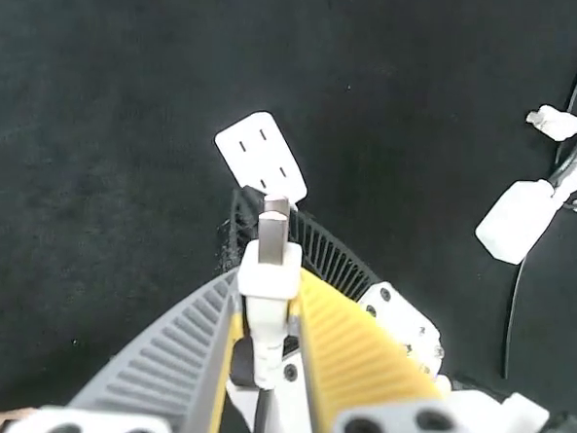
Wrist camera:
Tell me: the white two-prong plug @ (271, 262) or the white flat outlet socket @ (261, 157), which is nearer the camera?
white two-prong plug

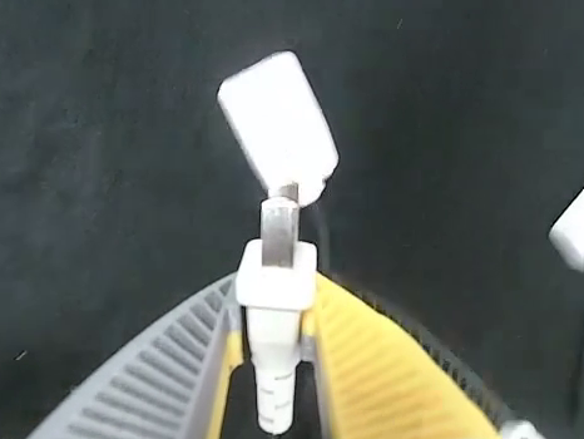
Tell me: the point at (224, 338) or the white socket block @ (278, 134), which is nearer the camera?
point at (224, 338)

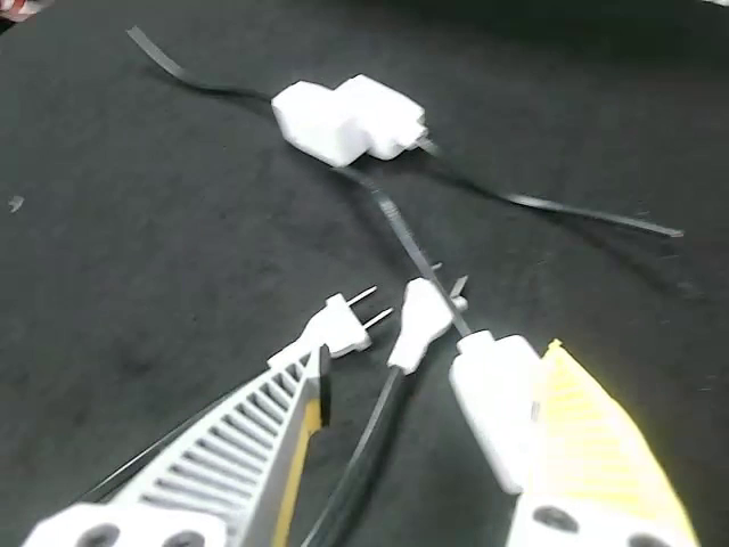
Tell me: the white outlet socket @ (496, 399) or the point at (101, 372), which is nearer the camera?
white outlet socket @ (496, 399)

